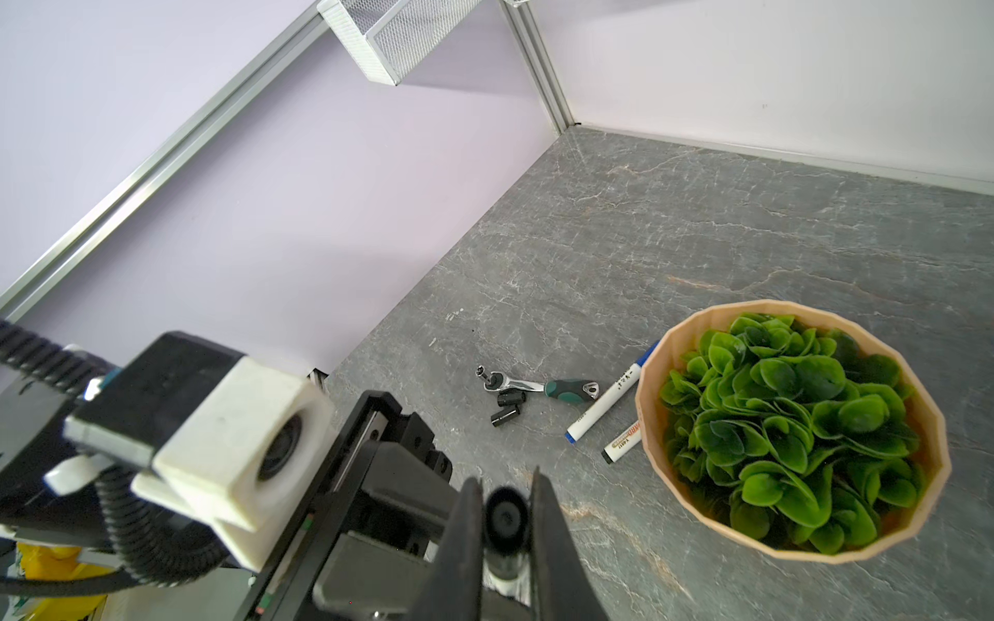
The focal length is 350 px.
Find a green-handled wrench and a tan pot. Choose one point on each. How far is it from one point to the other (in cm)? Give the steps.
Green-handled wrench: pixel (574, 391), depth ≈ 38.1 cm
Tan pot: pixel (902, 525), depth ≈ 15.2 cm
Difference across the image ≈ 9.6 cm
Depth difference = 38.1 − 15.2 = 22.9 cm
Total distance = √(difference across the image² + depth difference²) = √(9.6² + 22.9²) = 24.8 cm
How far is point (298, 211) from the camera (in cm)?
58.8
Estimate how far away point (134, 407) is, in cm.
8.5
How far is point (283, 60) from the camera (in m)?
0.489
